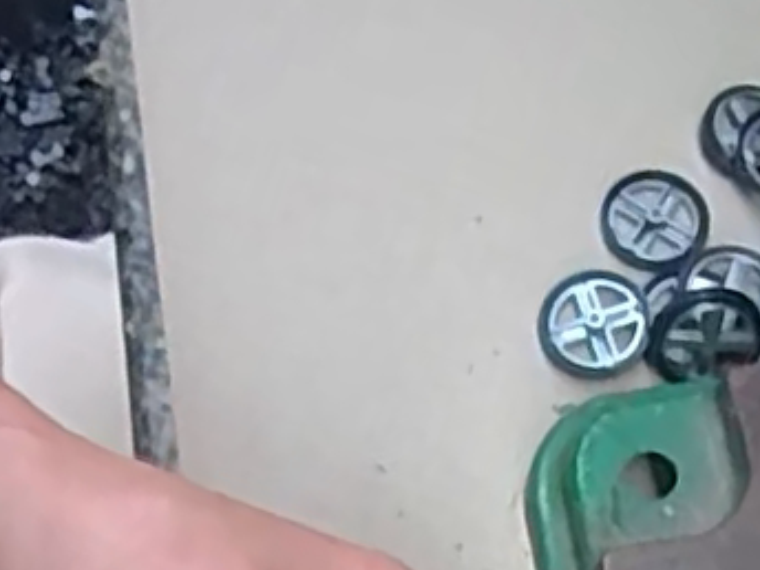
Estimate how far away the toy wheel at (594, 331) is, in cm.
32.1
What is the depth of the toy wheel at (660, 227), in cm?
33.5
